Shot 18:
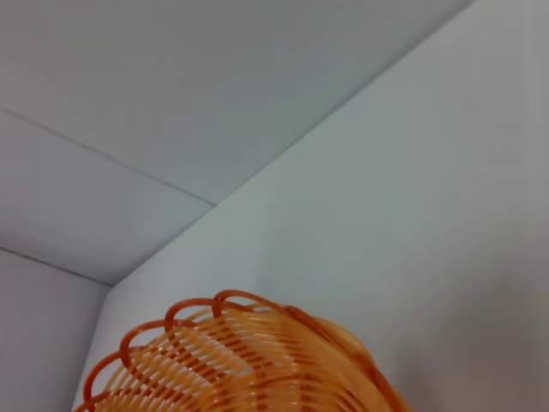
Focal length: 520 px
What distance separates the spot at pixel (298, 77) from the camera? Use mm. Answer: approximately 433 millimetres
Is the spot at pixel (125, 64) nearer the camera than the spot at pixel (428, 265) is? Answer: no
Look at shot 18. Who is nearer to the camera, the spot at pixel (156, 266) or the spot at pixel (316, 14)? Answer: the spot at pixel (316, 14)
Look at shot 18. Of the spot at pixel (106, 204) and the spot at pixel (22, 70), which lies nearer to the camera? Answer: the spot at pixel (22, 70)
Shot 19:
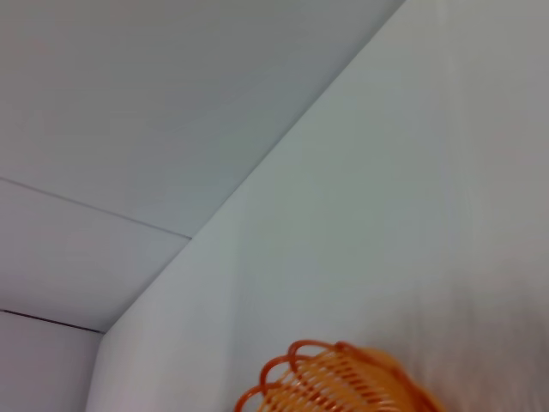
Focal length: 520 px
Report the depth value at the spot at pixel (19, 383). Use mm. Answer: approximately 865 millimetres
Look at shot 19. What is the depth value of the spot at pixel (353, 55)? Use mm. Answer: approximately 404 millimetres
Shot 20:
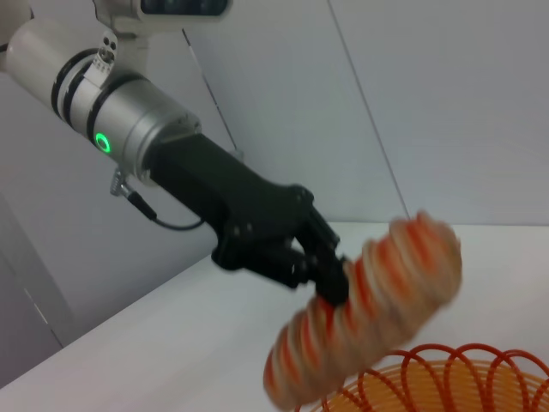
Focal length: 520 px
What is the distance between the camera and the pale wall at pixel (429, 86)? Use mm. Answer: approximately 578 millimetres
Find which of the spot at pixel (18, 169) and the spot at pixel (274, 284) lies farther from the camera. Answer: the spot at pixel (18, 169)
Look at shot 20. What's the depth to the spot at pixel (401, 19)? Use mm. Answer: approximately 566 millimetres
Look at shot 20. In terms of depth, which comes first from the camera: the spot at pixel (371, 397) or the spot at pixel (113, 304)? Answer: the spot at pixel (371, 397)
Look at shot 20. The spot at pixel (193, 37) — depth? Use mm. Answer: approximately 980 millimetres
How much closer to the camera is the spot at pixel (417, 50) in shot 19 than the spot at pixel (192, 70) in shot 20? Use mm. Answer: 678 millimetres
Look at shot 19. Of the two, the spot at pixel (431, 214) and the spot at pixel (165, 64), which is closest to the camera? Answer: the spot at pixel (431, 214)
